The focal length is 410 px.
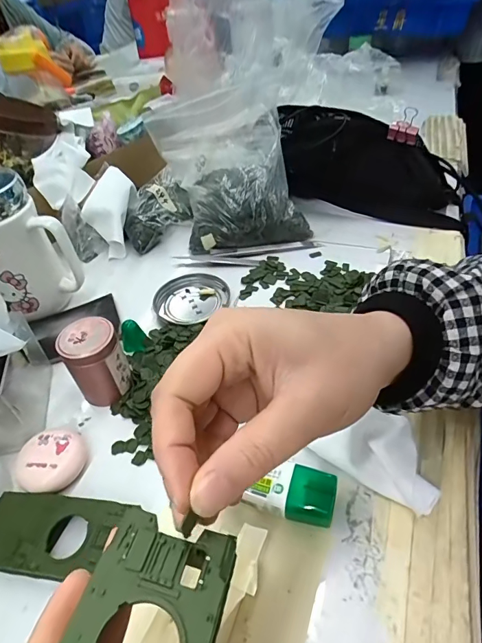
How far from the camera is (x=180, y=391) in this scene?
158 mm

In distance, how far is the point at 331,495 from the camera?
25.5cm

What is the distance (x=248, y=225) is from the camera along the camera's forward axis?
473mm

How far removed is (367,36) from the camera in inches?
38.44

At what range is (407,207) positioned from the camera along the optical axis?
51.9cm

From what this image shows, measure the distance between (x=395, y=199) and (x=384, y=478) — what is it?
1.199ft

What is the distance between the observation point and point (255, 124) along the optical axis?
1.586ft

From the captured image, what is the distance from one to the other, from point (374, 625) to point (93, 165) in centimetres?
54.8

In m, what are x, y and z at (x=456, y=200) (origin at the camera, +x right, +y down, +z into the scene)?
(0.280, -0.157, 0.527)

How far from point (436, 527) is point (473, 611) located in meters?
0.044

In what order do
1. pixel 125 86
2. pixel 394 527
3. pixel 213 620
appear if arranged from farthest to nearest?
1. pixel 125 86
2. pixel 394 527
3. pixel 213 620

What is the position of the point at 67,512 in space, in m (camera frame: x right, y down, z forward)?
(-0.113, 0.125, 0.265)

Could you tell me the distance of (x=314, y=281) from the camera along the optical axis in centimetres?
43.3

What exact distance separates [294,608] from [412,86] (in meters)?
0.973

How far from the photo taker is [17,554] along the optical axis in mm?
253

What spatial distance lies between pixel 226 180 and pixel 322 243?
13.5 centimetres

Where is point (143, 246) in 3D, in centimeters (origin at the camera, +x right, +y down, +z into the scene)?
(-12.1, -9.2, 50.3)

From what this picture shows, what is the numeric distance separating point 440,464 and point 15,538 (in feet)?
0.938

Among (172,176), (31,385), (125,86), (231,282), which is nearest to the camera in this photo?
(31,385)

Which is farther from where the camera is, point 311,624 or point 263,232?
point 263,232

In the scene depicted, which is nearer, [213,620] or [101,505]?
[213,620]

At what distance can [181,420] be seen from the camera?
0.155 metres

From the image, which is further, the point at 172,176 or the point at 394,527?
the point at 172,176
